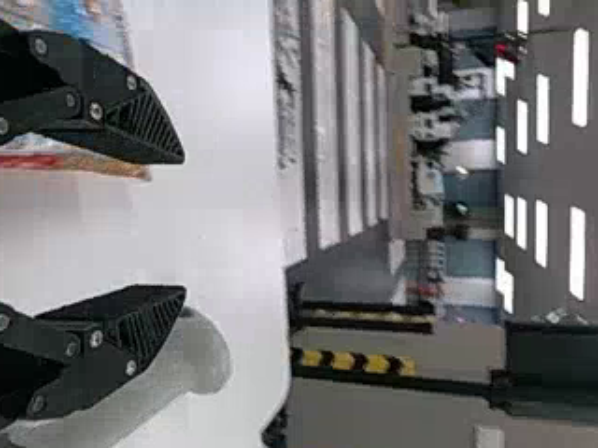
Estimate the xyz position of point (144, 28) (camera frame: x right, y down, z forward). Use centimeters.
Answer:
(-13.3, -17.0, 35.5)

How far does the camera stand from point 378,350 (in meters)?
2.406

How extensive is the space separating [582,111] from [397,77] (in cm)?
279.5

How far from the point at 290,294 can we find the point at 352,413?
79.4cm

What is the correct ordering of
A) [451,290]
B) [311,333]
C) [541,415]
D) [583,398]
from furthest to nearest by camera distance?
[451,290], [311,333], [541,415], [583,398]

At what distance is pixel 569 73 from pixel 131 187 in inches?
285.70

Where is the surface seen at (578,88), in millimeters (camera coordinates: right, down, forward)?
(3836, -1864, 5357)

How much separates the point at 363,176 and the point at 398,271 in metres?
3.389

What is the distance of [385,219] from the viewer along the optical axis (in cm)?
618.0

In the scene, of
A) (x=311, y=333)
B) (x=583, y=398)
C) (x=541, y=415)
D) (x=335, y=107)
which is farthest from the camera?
(x=335, y=107)

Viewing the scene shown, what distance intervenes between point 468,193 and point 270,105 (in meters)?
13.796

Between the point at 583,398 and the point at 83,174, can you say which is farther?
the point at 583,398

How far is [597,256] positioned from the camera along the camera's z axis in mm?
4785

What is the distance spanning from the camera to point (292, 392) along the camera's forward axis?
7.758ft

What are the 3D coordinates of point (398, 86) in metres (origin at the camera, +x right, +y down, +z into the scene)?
(1.748, -2.402, 6.996)

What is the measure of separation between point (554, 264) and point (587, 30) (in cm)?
365.2

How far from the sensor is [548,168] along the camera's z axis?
7.066m

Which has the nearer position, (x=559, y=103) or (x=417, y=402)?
(x=417, y=402)

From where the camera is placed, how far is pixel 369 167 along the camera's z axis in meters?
5.023

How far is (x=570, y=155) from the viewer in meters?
5.779

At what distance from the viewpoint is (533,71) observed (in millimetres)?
8184

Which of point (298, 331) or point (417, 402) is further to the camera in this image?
point (298, 331)

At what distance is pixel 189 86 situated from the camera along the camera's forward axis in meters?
0.410
